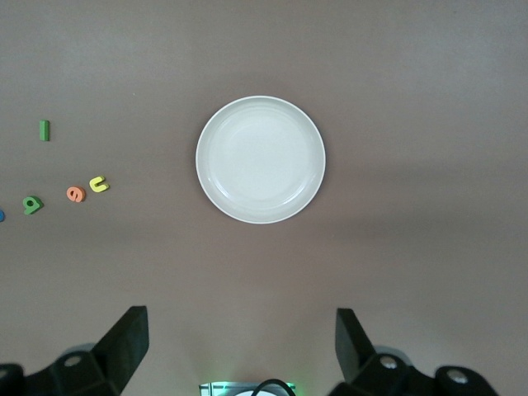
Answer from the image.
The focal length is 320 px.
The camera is 50.8cm above the table.
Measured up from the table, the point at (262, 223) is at 2.2cm.
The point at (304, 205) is 2.2cm above the table.
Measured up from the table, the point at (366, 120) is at 0.0cm.
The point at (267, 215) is 1.6cm above the table.
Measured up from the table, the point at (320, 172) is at 2.1cm.
